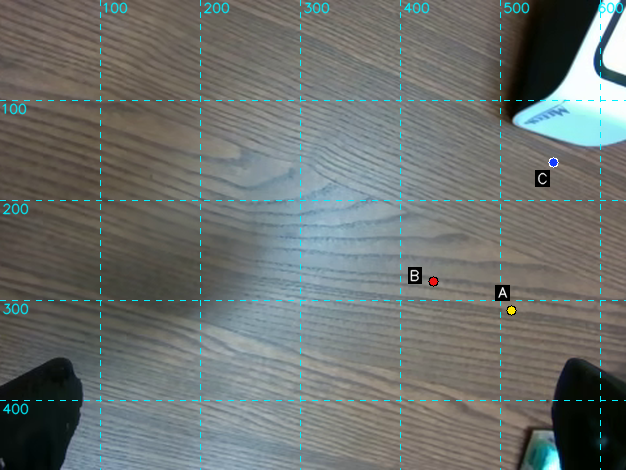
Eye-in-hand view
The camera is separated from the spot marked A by 34.8 centimeters.
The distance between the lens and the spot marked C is 34.9 centimeters.
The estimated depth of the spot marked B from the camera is 33.0 centimeters.
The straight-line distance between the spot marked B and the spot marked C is 14.0 centimeters.
